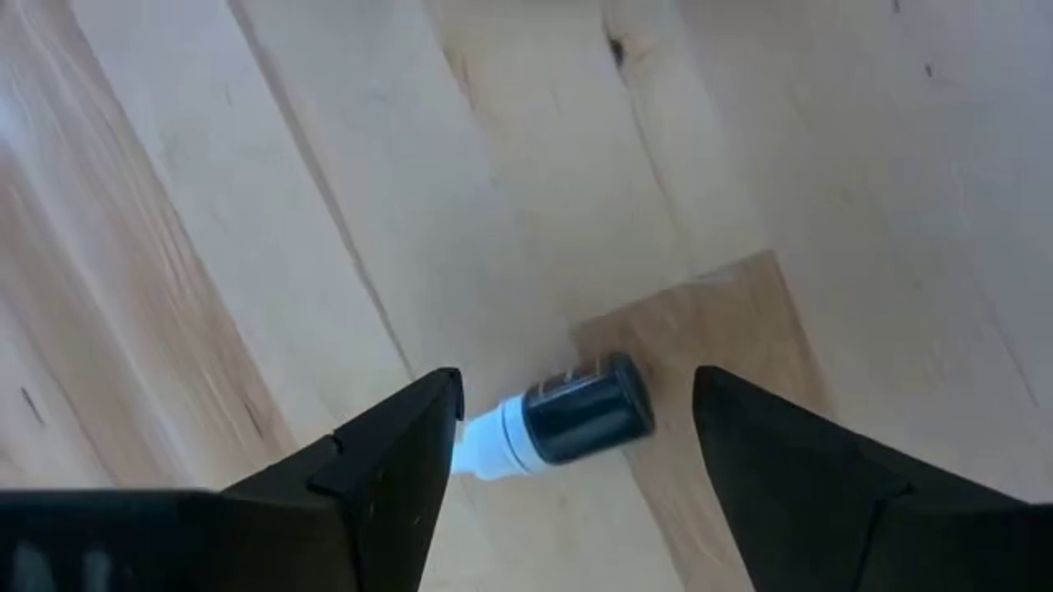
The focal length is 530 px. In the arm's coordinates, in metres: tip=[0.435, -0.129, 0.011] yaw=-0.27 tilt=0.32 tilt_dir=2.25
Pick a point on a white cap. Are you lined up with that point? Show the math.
White cap: pixel (491, 444)
Where the gripper would land: (583, 386)
Gap right in the image ≈ -0.021 m
Gap up in the image ≈ -0.017 m
Image right, in the arm's axes = (cos(yaw), sin(yaw)) = (cos(-0.27), sin(-0.27)) = (0.964, -0.267)
Image up, in the arm's axes = (-sin(yaw), cos(yaw)) = (0.267, 0.964)
Move = gap right · image right + gap up · image up = -0.021 · (0.964, -0.267) + (-0.017) · (0.267, 0.964) = (-0.025, -0.011) m
Goal = tip + move = (0.435, -0.129) + (-0.025, -0.011) = (0.410, -0.140) m
Distance to move = √((-0.025)² + (-0.011)²) = 0.027 m
Lined up (within 0.02 m)? 0.027 ≥ 0.02, so no
